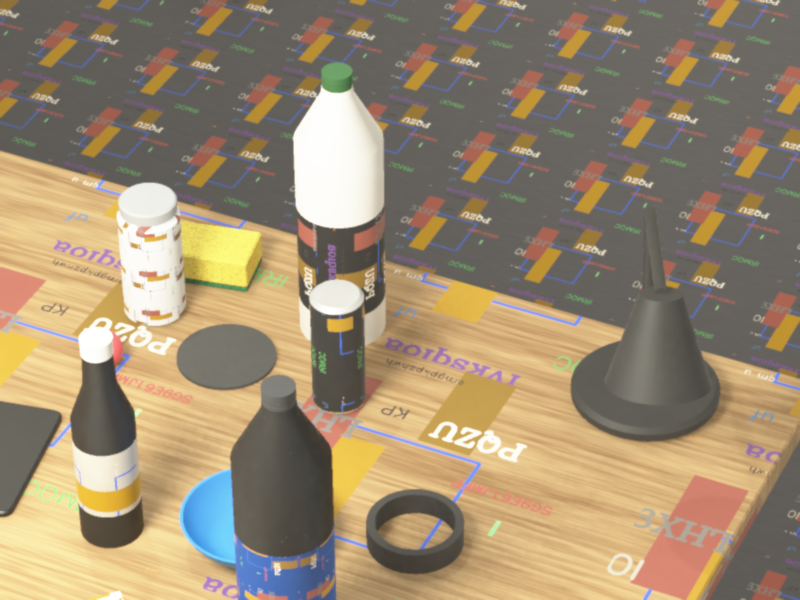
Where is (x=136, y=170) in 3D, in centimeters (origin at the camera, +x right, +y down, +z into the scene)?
(-41.0, -20.2, 478.6)

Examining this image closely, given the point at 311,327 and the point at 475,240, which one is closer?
the point at 311,327

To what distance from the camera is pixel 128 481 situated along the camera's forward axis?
112.36 inches

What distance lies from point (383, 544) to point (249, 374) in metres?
0.306

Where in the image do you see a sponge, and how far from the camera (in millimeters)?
(220,256), 3186 millimeters

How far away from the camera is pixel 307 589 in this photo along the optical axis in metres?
2.687

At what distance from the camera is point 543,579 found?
9.373 feet

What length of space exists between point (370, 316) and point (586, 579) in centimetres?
40.6

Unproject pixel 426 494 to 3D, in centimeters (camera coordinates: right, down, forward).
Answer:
(2.5, 18.4, 291.5)

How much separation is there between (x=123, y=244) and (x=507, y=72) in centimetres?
197.2

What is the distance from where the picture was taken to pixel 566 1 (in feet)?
16.921

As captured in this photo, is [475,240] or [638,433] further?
[475,240]

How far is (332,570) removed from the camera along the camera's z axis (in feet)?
8.884

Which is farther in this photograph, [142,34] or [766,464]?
[142,34]

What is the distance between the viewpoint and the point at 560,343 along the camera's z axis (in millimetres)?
3130

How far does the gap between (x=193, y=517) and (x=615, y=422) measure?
1.404 feet

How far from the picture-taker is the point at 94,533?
2.887 metres

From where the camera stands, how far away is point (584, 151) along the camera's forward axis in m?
4.818
